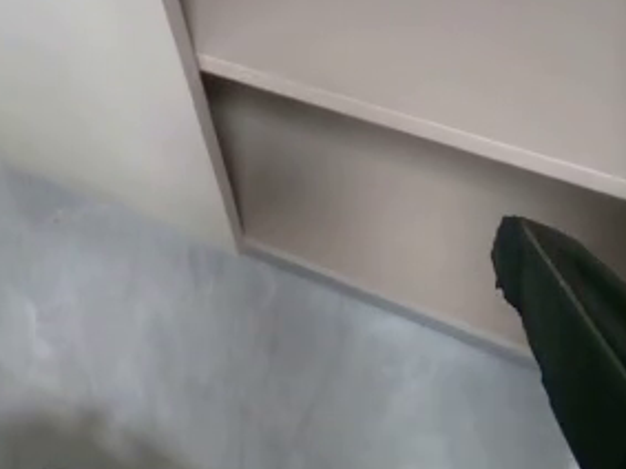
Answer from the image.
Prompt: Can you tell how far the surface at (x=209, y=32) is from the camera? No need to be exact.
Response: 569 millimeters

Prompt: What's the length of the vector from the surface at (x=461, y=392) to the surface at (x=392, y=173)? No need to be exact.
Response: 254 millimeters

Prompt: Need to know if the surface at (x=461, y=392) is further from the camera than the surface at (x=498, y=71). (Y/N)
Response: Y

Prompt: Less than 600 millimeters from the camera: is that where the surface at (x=392, y=173) is? (Y/N)
Response: N

